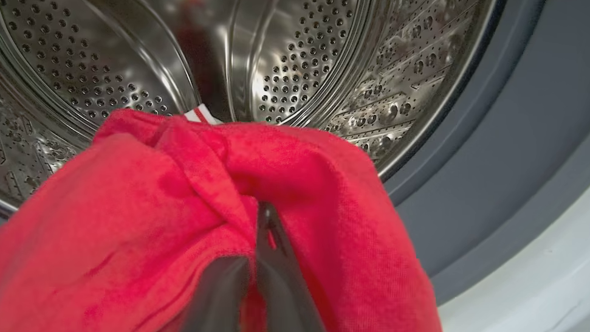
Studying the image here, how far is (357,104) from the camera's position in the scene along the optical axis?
432 mm

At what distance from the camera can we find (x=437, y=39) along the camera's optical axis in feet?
1.093

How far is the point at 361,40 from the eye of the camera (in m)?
0.424

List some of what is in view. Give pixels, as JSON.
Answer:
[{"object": "steel drum", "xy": [72, 68]}]

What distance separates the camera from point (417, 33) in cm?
35.9

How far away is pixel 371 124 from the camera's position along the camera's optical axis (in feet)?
1.297

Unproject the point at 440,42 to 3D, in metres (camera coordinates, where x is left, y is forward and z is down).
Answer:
(-0.154, 0.329, -0.131)

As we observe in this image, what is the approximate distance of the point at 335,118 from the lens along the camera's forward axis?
0.458 metres

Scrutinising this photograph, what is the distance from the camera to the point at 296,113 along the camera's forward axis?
18.70 inches

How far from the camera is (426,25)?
348 millimetres

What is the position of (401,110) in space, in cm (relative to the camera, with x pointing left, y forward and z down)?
(-12.0, 35.6, -6.4)
